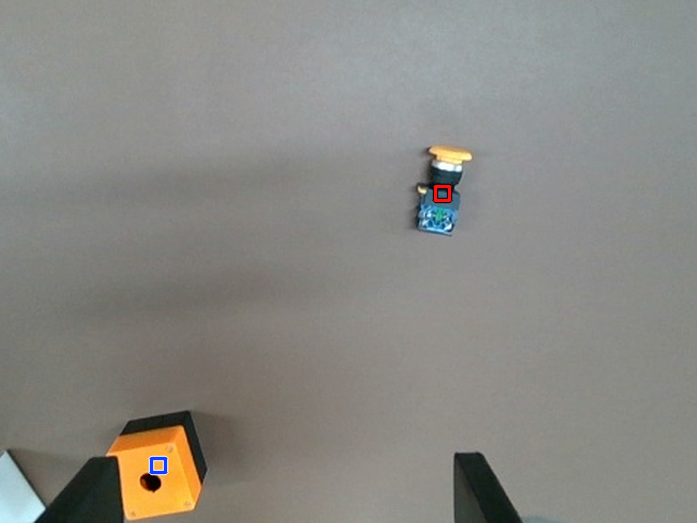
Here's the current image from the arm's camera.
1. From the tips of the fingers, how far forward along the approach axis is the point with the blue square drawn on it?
Around 37.1 cm
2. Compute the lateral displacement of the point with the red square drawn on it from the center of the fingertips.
12.1 cm right
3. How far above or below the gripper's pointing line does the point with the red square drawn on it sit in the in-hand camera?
7.8 cm up
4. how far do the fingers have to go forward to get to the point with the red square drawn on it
Around 36.4 cm
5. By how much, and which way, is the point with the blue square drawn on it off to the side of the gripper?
14.9 cm left
